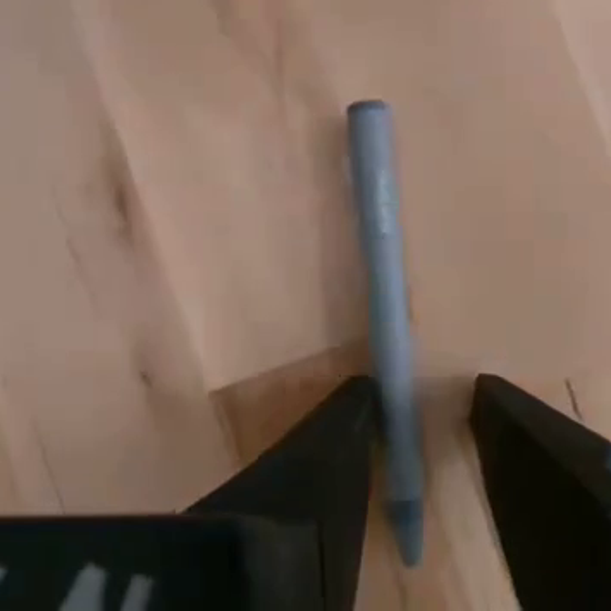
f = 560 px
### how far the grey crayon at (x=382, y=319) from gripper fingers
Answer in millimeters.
18 mm

